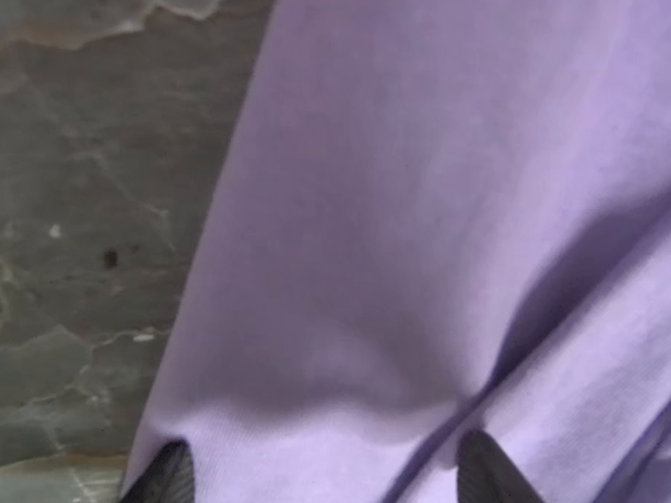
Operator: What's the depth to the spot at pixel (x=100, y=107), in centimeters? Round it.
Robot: Roughly 6cm
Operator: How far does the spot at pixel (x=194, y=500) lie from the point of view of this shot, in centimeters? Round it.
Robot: Roughly 10cm
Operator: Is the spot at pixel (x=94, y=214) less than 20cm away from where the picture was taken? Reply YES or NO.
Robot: YES
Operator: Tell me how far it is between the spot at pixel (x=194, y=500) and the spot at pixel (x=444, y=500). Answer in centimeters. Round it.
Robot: Roughly 5cm
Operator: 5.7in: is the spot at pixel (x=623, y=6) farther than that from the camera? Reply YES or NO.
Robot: NO
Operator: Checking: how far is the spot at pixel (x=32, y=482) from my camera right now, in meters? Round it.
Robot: Roughly 0.10m
